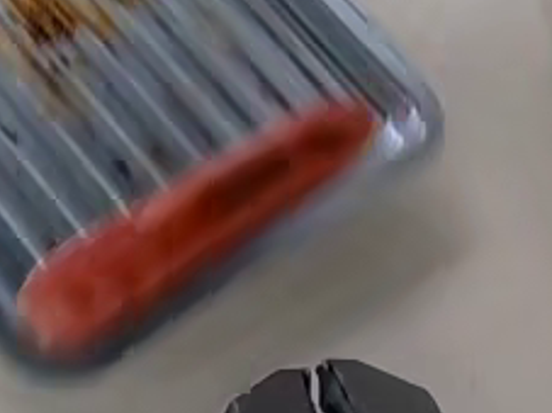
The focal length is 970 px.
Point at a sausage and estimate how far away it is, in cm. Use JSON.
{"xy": [103, 280], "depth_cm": 20.5}
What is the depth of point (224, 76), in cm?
25.5
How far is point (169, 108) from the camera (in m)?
0.25
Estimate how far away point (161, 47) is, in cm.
25.8
